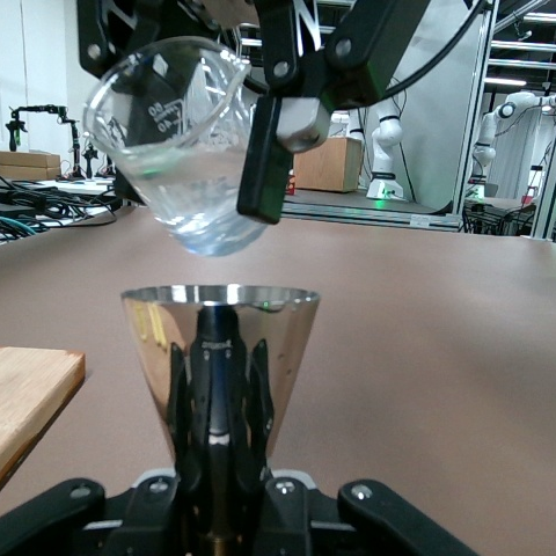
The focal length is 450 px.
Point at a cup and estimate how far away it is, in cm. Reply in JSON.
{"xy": [168, 116], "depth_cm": 22.4}
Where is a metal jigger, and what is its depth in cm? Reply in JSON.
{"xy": [220, 348], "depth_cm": 9.7}
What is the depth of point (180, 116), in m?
0.223
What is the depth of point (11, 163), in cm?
228.4
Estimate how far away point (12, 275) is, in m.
0.542
